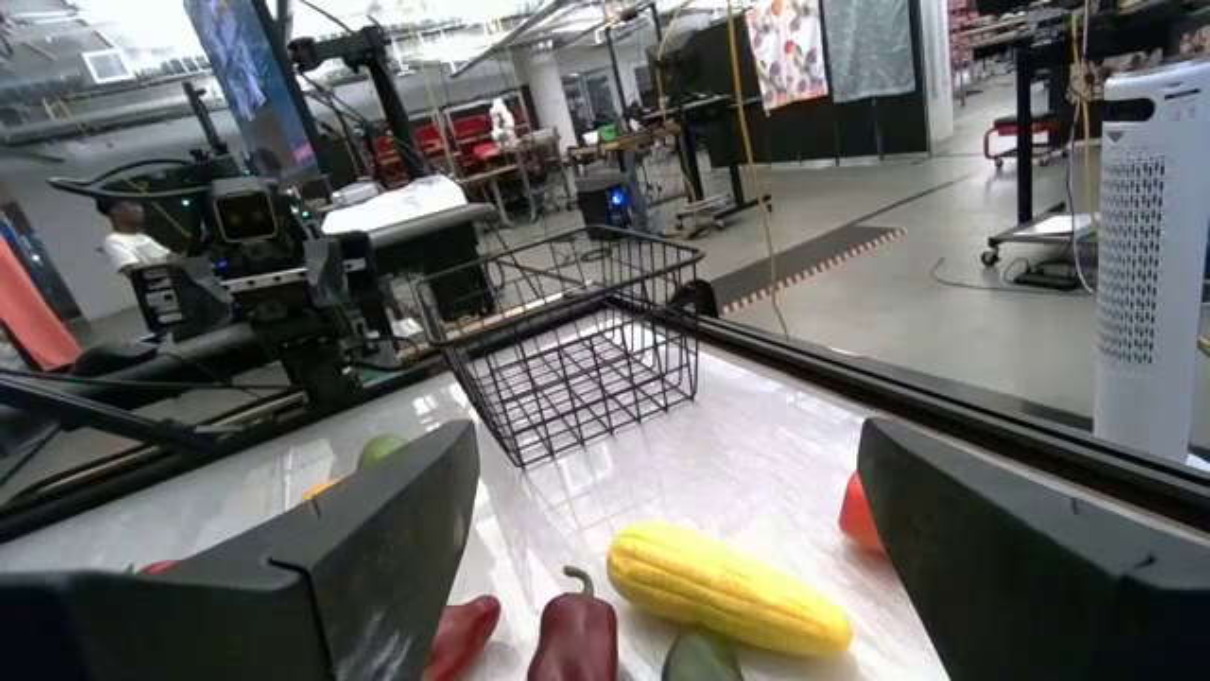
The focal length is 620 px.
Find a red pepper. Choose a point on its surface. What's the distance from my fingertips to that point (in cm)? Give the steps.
Where the fingertips would meet: at (670, 450), depth ≈ 10.9 cm
Red pepper: at (577, 646), depth ≈ 25.5 cm
Ahead = object depth − fingertip depth = 25.5 − 10.9 = 14.6 cm
Right of the fingertips ≈ -2.4 cm
Down from the fingertips ≈ 10.6 cm
Total distance = √(ahead² + right² + down²) = √(14.6² + (-2.4)² + 10.6²) = 18.2 cm
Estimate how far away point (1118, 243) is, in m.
1.200
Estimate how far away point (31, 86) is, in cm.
394.6
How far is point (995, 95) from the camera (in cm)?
530.3
